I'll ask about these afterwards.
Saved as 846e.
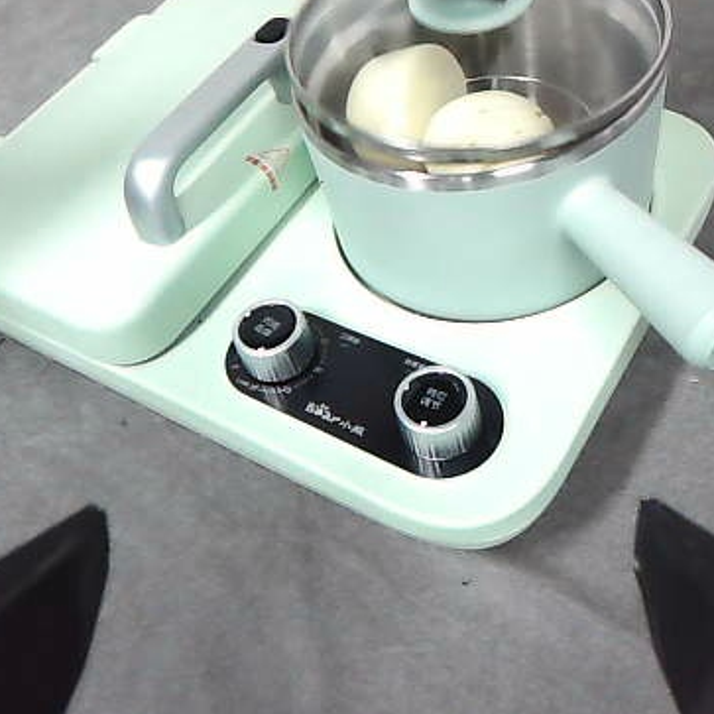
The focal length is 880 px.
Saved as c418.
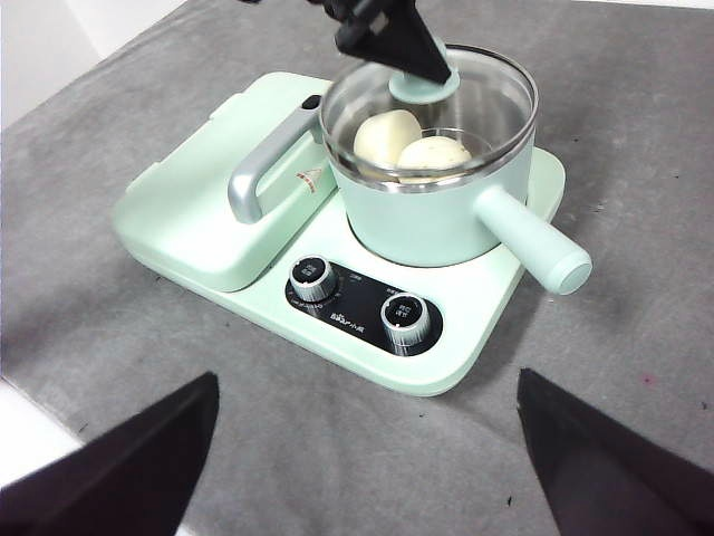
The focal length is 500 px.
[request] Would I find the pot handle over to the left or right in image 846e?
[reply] right
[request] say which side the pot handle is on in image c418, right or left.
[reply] right
